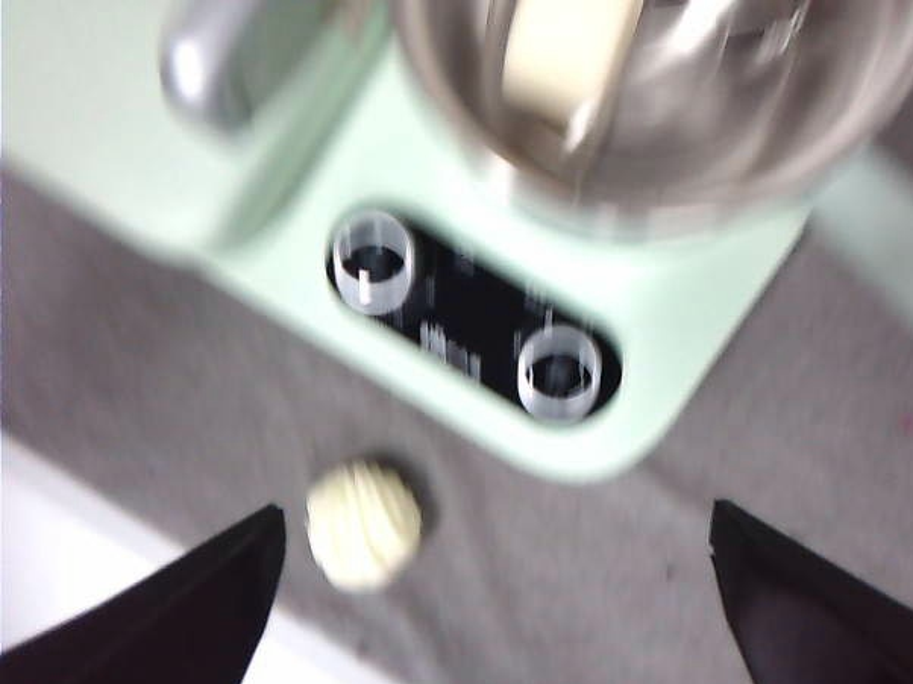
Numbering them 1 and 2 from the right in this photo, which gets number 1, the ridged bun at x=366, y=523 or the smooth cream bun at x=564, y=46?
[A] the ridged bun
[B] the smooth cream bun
[B]
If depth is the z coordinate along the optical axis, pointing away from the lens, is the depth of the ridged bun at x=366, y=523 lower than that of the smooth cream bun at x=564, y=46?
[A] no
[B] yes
[A]
